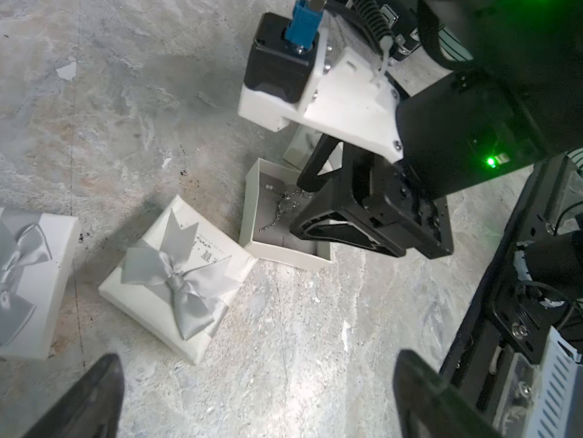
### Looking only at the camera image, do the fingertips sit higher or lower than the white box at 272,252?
lower

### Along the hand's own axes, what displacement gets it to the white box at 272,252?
right by 1.1 cm / down by 8.4 cm / forward by 15.0 cm

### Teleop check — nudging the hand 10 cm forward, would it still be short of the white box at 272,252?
yep

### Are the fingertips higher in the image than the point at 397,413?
yep

